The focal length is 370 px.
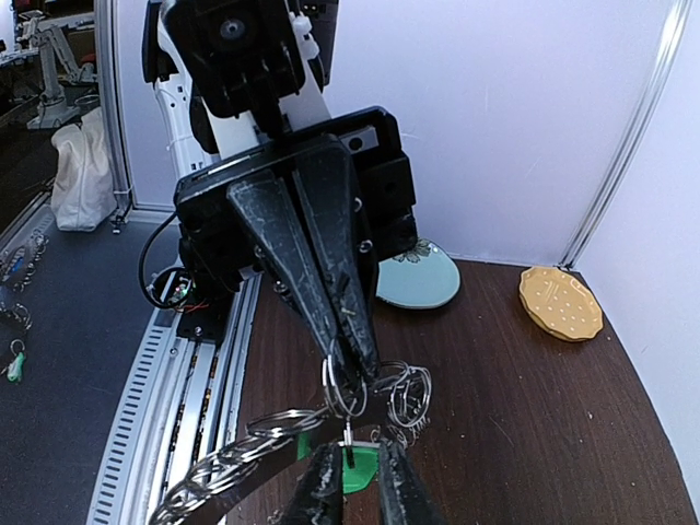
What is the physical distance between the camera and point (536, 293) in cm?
66.3

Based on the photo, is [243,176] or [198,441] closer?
[243,176]

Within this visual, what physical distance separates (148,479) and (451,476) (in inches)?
14.00

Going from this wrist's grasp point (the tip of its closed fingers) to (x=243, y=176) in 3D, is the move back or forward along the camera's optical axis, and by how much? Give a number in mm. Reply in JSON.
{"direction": "forward", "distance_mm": 39}

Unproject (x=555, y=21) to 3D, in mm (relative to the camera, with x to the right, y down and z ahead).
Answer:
(345, -410, 484)

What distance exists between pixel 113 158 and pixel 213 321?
0.392 metres

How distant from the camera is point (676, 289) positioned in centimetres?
49.6

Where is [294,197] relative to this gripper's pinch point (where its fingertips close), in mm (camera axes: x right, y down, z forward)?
(-23, -77, 40)

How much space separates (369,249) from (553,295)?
0.652m

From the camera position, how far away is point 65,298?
1.549 ft

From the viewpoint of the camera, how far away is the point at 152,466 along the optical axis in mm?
334

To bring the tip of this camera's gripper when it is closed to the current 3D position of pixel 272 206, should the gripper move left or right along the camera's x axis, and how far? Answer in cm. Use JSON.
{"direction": "left", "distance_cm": 2.9}

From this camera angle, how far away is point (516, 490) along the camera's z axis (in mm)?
378

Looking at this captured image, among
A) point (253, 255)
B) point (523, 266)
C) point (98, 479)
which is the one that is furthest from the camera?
point (523, 266)

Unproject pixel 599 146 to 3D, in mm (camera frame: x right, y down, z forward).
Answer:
(513, -237, 637)

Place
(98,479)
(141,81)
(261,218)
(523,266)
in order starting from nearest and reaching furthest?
(261,218), (98,479), (141,81), (523,266)

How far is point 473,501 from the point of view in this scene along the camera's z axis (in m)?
0.366

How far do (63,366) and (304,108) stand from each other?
50.0 cm

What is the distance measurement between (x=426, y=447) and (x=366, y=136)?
399mm

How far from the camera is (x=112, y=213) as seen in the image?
63.7 cm

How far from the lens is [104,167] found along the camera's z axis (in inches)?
22.81

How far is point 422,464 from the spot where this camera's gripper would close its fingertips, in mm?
372

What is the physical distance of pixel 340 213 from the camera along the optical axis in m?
0.117

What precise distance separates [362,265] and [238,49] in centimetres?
9.5

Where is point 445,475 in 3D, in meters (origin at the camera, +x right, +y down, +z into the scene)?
(0.110, 0.262, 0.391)

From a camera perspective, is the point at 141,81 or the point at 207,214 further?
the point at 141,81

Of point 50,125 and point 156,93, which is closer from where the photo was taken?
point 156,93
